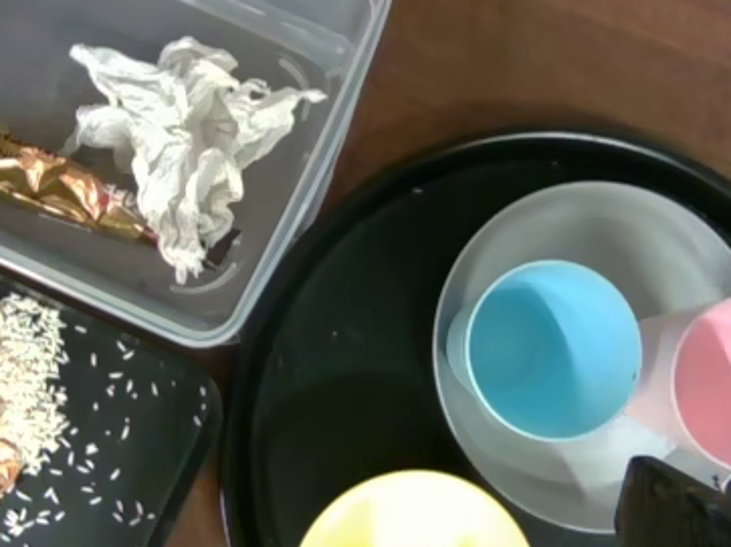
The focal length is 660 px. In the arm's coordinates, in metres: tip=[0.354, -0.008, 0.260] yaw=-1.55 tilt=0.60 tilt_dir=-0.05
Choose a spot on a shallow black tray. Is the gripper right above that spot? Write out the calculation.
Shallow black tray: pixel (334, 406)
Where the gripper would land: (279, 397)
Error right in the picture: about 0.030 m
Error up in the picture: about -0.005 m
Picture right, in the arm's axes = (cos(yaw), sin(yaw)) = (cos(-1.55), sin(-1.55)) = (0.021, -1.000)
Picture up, in the arm's axes = (-sin(yaw), cos(yaw)) = (1.000, 0.021)
Move = error right * picture right + error up * picture up = 0.030 * (0.021, -1.000) + (-0.005) * (1.000, 0.021) = (-0.004, -0.030) m
New position = tip + move = (0.354, -0.008) + (-0.004, -0.030) = (0.350, -0.038) m
Distance to move = sqrt((-0.004)^2 + (-0.030)^2) = 0.030 m
Lined up (within 0.02 m)? 0.030 >= 0.02, so no
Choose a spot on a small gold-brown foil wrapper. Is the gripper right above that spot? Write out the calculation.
Small gold-brown foil wrapper: pixel (43, 180)
Where the gripper would land: (279, 397)
Error right in the picture: about -0.125 m
Error up in the picture: about 0.111 m
Picture right, in the arm's axes = (cos(yaw), sin(yaw)) = (cos(-1.55), sin(-1.55)) = (0.021, -1.000)
Picture up, in the arm's axes = (-sin(yaw), cos(yaw)) = (1.000, 0.021)
Move = error right * picture right + error up * picture up = -0.125 * (0.021, -1.000) + 0.111 * (1.000, 0.021) = (0.108, 0.127) m
New position = tip + move = (0.354, -0.008) + (0.108, 0.127) = (0.462, 0.119) m
Distance to move = sqrt(0.108^2 + 0.127^2) = 0.167 m
Lined up (within 0.02 m)? 0.167 >= 0.02, so no
